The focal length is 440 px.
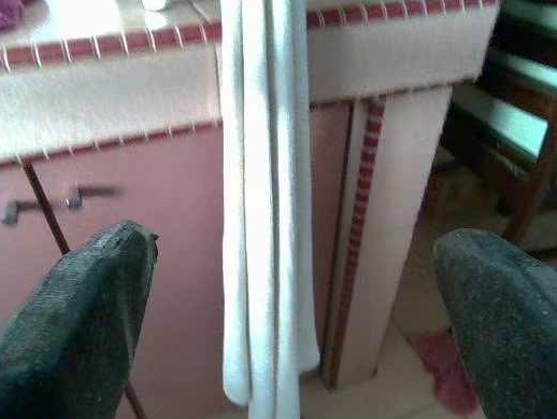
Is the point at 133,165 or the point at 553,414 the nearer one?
the point at 553,414

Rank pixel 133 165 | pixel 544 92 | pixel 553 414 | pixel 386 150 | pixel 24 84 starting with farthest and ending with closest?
1. pixel 544 92
2. pixel 386 150
3. pixel 133 165
4. pixel 24 84
5. pixel 553 414

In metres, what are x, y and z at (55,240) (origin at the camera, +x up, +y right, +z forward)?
(-0.031, -0.225, 0.429)

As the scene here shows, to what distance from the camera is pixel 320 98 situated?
1.265 feet

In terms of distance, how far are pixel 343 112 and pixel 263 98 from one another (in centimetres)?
16.1

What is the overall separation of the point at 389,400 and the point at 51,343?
888 millimetres

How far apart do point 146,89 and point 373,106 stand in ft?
0.759

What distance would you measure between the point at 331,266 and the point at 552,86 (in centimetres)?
38.1

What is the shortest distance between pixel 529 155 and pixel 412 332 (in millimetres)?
435

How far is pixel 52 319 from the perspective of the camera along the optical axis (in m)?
0.060

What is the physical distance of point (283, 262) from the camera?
1.365 ft

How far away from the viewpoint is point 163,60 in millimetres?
321

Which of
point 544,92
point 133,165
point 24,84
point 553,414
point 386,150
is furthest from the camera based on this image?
point 544,92

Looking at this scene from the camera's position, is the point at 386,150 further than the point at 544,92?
No

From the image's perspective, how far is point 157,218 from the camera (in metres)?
0.452

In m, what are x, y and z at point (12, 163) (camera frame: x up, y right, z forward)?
(0.036, -0.205, 0.327)

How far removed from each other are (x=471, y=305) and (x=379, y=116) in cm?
39.8

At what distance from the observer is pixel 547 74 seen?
0.589 meters

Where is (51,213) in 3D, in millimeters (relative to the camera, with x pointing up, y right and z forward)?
(-4, -221, 414)

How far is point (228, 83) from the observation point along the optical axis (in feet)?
1.074

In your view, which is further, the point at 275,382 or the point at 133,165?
the point at 275,382

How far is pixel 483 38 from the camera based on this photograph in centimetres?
41.9

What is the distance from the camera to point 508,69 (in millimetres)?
644
